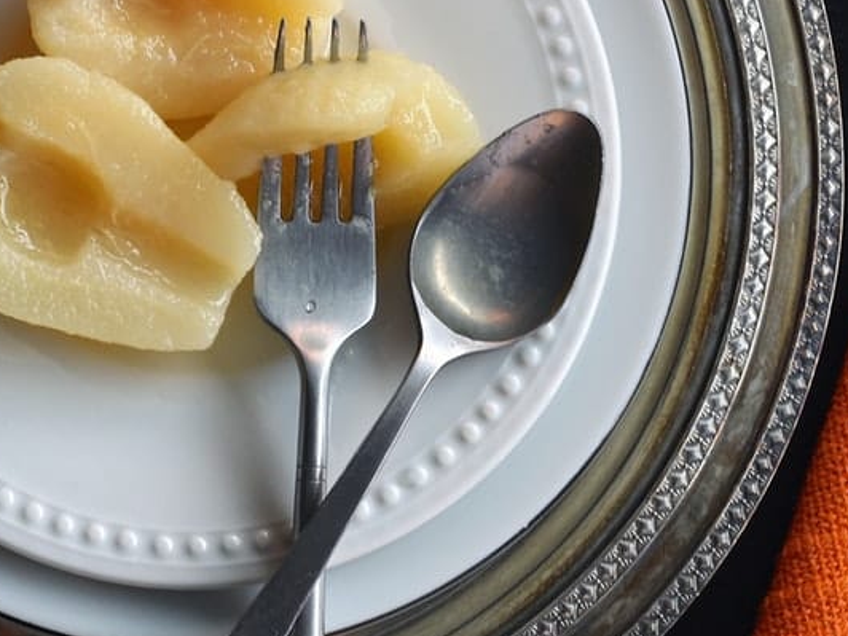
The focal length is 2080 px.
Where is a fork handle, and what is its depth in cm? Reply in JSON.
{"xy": [311, 499], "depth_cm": 47.4}
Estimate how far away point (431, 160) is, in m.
0.488
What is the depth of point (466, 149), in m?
0.491
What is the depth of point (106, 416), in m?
0.479
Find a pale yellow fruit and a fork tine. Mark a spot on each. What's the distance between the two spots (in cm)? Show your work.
Pale yellow fruit: at (86, 211), depth ≈ 47.2 cm
Fork tine: at (362, 179), depth ≈ 48.1 cm
Difference in the image plane ≈ 6.3 cm
Depth difference = 48.1 - 47.2 = 0.9 cm
Straight-line distance = sqrt(difference in the image plane^2 + depth difference^2) = sqrt(6.3^2 + 0.9^2) = 6.4 cm
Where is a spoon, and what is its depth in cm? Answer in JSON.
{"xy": [463, 311], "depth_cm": 49.1}
